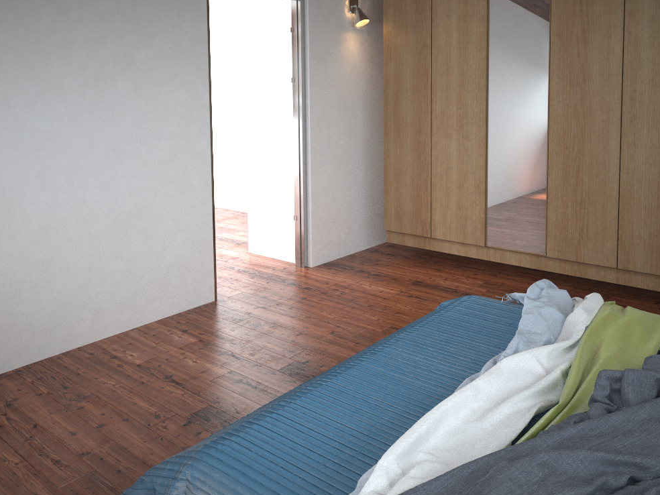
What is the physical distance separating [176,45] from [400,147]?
1950mm

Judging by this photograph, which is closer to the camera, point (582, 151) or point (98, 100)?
point (98, 100)

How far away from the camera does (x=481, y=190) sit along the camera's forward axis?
4.19 metres

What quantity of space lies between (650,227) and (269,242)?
2.76 metres

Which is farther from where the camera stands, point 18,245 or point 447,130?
point 447,130

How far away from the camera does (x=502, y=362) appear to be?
2110 mm

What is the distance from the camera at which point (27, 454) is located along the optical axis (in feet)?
7.64

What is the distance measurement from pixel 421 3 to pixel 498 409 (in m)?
3.23

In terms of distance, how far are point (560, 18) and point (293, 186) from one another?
2258 millimetres

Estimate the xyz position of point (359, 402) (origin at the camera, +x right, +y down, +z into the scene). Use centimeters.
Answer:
(10, 50, 205)

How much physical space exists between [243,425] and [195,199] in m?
1.99

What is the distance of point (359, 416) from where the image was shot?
196cm

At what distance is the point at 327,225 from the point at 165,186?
5.12ft

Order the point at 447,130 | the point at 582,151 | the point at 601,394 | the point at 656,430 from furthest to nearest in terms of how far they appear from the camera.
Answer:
the point at 447,130 → the point at 582,151 → the point at 601,394 → the point at 656,430

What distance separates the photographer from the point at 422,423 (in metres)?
1.71

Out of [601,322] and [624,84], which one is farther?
[624,84]

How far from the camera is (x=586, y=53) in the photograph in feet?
11.5

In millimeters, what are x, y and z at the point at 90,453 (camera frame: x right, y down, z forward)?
(-887, 749, 2331)

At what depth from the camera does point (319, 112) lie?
4392mm

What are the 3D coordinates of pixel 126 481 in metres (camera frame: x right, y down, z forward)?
(-0.70, 0.79, 2.18)

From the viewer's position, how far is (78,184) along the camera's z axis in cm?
305

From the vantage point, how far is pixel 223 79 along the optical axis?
260 inches

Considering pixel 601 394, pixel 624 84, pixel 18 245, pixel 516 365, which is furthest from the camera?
pixel 624 84
